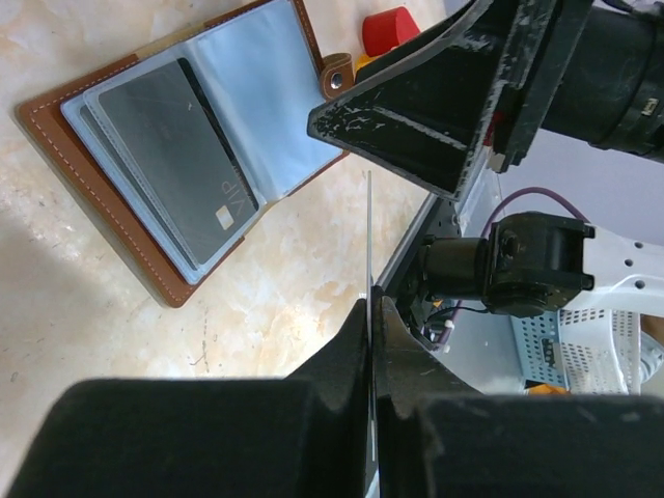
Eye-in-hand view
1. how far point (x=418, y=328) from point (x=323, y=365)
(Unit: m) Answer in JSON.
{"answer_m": 0.366}
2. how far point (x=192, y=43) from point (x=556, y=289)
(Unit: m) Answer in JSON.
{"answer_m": 0.308}
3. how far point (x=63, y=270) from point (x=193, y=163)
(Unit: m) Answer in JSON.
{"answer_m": 0.072}
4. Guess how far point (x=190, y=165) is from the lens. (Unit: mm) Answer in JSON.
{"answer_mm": 220}
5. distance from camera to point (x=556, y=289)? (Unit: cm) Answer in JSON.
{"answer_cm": 34.7}
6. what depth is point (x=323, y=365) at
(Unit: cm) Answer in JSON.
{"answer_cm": 8.9}
